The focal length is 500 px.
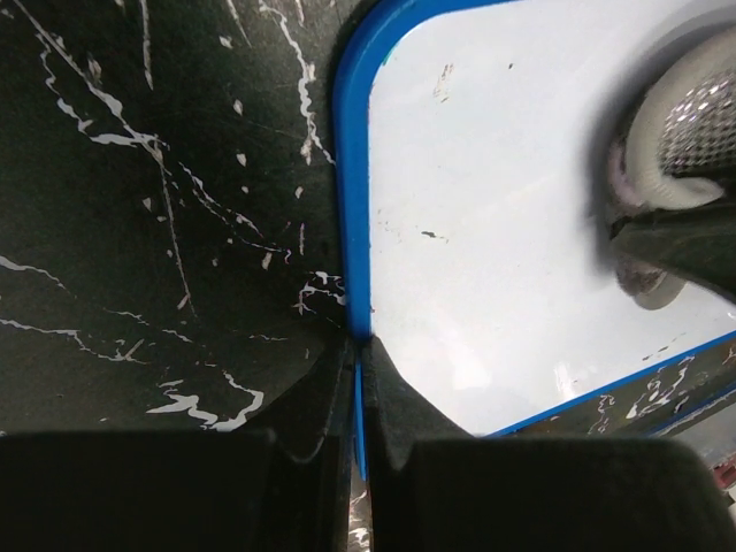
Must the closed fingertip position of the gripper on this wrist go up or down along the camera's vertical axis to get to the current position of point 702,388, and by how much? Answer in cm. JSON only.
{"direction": "down", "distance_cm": 6.5}

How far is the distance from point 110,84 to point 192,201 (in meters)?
0.03

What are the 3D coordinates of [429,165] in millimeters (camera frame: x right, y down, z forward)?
(14, -24, 110)

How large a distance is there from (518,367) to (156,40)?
0.17 m

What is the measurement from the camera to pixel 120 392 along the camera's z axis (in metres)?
0.13

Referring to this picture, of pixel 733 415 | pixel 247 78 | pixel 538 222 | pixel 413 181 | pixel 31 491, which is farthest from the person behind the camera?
pixel 733 415

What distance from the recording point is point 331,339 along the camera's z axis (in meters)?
0.14

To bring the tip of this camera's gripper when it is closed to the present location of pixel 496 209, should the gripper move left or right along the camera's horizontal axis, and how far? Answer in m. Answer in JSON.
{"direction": "right", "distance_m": 0.037}

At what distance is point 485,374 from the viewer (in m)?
0.20

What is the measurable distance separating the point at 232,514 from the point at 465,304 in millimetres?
131

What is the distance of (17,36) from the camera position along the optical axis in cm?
6.8

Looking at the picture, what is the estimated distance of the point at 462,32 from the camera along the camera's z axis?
0.300ft

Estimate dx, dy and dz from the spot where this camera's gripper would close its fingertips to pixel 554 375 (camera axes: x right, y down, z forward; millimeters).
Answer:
(88, 26, 75)

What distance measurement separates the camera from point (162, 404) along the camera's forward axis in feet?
0.45

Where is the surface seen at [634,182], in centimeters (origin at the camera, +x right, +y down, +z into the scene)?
(6.4, -2.2, 11.8)

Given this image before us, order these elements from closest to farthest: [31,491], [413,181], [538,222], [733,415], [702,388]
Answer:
[31,491]
[413,181]
[538,222]
[702,388]
[733,415]

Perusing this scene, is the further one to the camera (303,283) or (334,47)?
(303,283)

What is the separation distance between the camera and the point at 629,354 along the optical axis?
0.798 feet

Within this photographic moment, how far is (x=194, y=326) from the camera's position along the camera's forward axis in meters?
0.12

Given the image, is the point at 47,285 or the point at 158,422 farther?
the point at 158,422

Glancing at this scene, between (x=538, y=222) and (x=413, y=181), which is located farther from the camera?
(x=538, y=222)

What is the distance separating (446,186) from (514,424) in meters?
0.18

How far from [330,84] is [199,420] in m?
0.11

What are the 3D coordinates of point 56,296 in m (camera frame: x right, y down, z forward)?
(-0.063, 0.004, 0.099)

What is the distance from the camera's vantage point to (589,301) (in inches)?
7.31

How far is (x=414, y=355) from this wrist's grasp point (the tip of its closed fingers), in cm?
2.5
